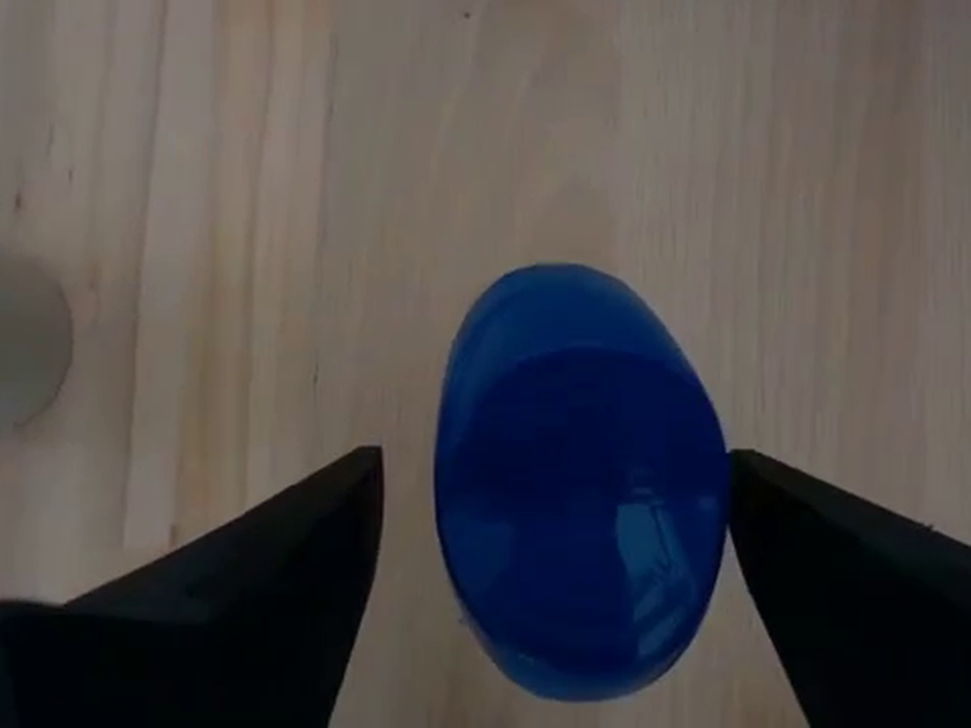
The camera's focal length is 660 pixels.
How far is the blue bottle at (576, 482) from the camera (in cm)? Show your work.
Real span ≈ 3.8 cm
Edges: (435, 482), (727, 482)
Apparent span = 727 − 435 = 292 px
Depth = focal length × real span ÷ apparent span = 660 × 3.8 ÷ 292 = 8.6 cm
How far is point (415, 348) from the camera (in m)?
0.17
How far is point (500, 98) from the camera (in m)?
0.18
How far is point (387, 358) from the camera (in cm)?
17.1
